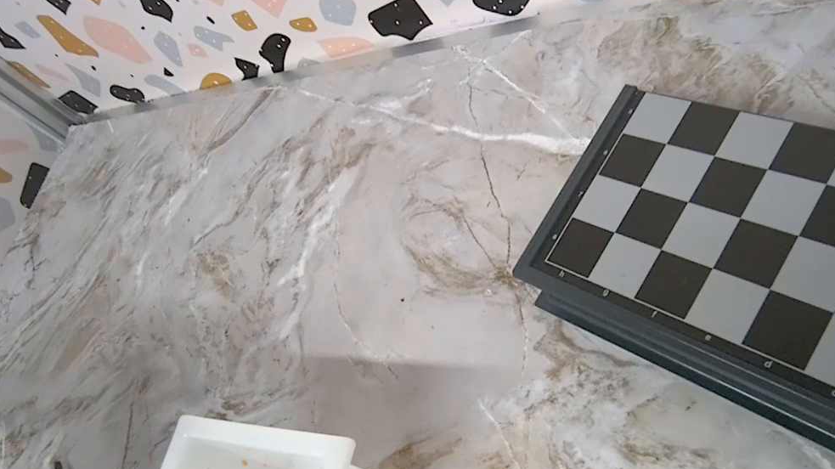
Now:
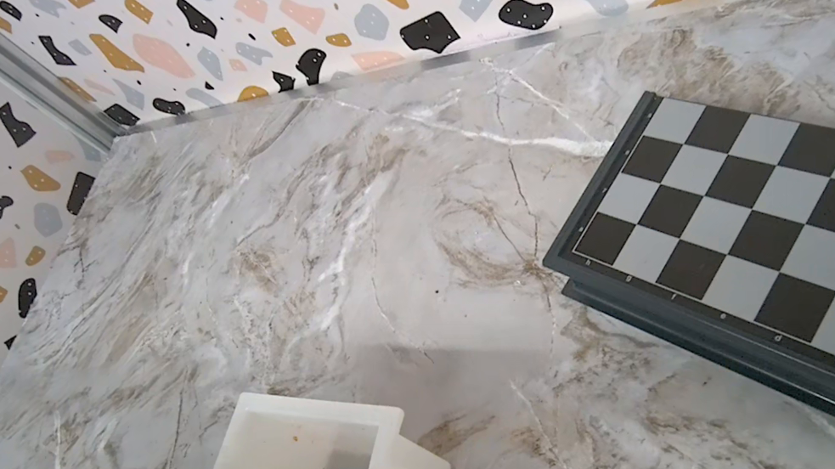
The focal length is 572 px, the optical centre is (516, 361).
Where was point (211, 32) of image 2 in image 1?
[166, 15]
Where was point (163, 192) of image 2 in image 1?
[118, 186]
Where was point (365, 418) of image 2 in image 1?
[313, 448]
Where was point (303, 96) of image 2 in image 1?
[267, 84]
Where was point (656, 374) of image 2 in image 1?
[635, 396]
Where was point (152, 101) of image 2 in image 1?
[109, 88]
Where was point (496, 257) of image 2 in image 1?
[466, 263]
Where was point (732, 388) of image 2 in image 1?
[718, 414]
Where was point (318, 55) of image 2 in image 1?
[282, 41]
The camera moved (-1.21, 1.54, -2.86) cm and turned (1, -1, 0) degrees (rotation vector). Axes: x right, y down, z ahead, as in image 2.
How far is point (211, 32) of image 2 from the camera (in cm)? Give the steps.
In image 1: (166, 15)
Lens distortion: small, but non-square pixels can throw off triangulation
Depth by eye: about 59.7 cm
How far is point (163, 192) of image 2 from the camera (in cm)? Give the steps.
In image 1: (118, 186)
Lens distortion: small, but non-square pixels can throw off triangulation
Depth by eye: about 64.0 cm
